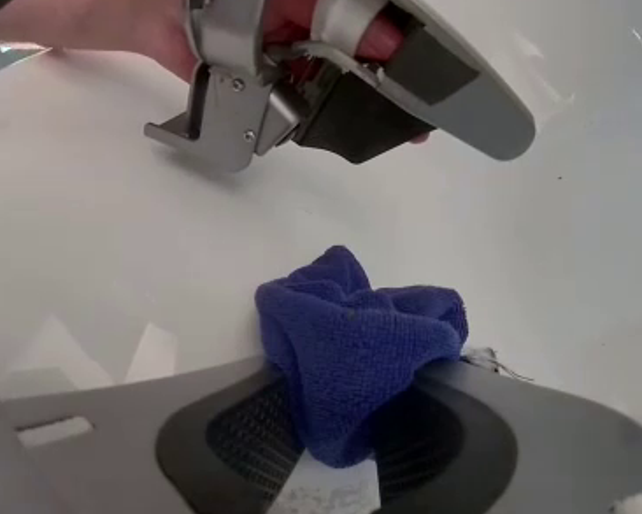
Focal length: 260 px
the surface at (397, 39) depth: 2.6 in
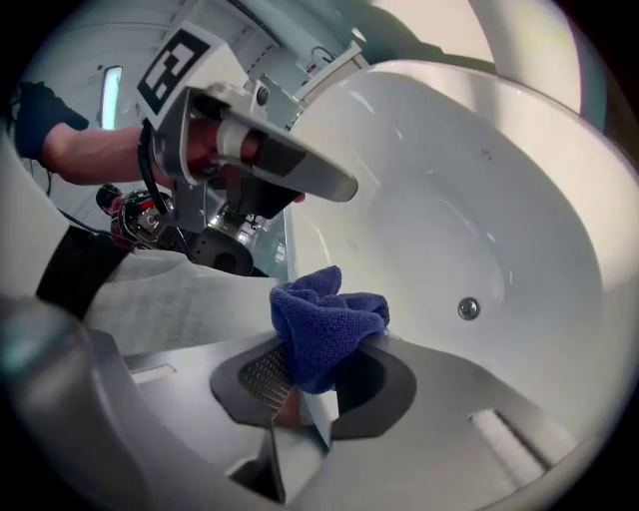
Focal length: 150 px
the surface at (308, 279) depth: 4.4 in
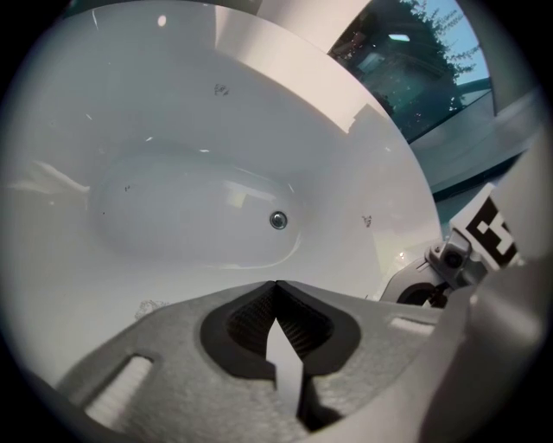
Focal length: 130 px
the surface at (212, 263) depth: 13.6 in
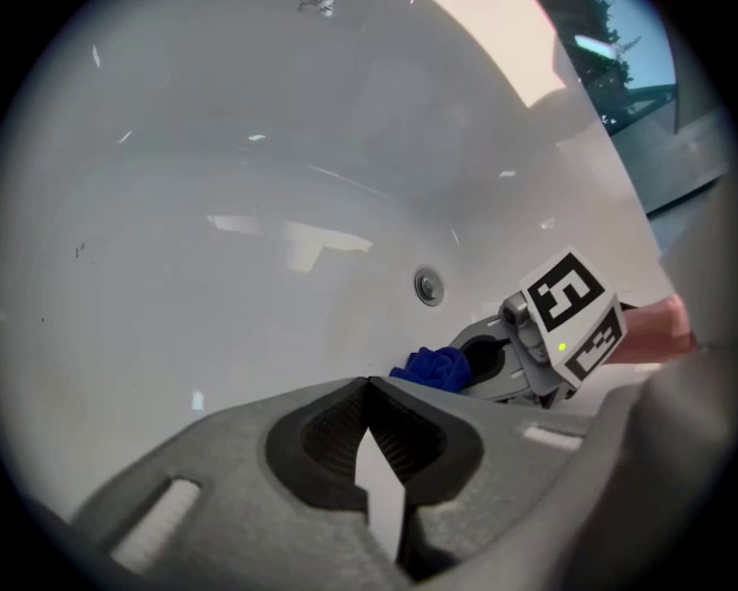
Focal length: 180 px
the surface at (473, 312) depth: 12.3 in
